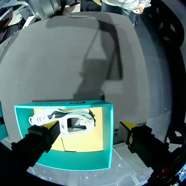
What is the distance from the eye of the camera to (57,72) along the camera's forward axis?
14.16 inches

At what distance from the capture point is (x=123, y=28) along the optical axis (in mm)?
384

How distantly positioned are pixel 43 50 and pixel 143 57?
58.7 centimetres

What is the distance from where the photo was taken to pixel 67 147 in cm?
35.3

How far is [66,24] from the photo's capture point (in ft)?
1.176

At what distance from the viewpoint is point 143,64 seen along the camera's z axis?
39.3 centimetres

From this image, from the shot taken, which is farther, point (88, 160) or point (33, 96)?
point (33, 96)

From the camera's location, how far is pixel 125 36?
38.5 centimetres

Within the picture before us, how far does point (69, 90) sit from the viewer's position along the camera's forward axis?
364mm

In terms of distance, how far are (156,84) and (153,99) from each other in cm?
26.6

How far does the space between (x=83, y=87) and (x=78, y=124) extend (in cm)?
16.4

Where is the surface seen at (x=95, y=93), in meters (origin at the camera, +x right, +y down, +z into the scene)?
(0.010, 0.001, 0.373)

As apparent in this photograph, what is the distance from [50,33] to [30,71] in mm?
263

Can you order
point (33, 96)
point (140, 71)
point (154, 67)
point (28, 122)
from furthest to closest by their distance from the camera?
point (154, 67) > point (140, 71) > point (33, 96) > point (28, 122)

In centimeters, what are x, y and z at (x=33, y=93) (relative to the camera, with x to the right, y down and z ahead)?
(-31.2, 0.4, 35.0)

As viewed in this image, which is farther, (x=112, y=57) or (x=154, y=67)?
(x=154, y=67)

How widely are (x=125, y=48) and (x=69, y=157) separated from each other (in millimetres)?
649

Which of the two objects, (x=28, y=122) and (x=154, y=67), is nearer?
(x=28, y=122)

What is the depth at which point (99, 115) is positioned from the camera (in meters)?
0.369

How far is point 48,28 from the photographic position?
35.0 centimetres

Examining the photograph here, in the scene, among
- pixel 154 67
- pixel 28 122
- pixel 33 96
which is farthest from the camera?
pixel 154 67

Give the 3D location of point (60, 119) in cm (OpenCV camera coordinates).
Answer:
(-11.2, 9.3, 25.6)

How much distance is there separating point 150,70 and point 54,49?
1348 millimetres
